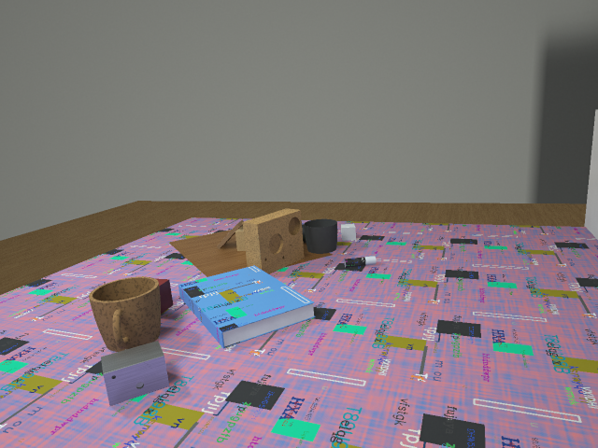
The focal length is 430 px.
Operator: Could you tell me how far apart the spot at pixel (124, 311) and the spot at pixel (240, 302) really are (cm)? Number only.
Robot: 18
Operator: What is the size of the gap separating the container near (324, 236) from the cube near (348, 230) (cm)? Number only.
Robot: 4
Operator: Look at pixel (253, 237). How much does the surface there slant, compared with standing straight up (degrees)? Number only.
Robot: 0
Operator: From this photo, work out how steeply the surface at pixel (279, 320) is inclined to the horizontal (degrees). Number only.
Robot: 89
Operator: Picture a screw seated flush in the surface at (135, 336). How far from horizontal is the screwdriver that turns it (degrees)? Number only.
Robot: 9
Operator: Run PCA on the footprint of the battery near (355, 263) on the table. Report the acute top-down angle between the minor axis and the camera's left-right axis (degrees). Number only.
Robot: 84
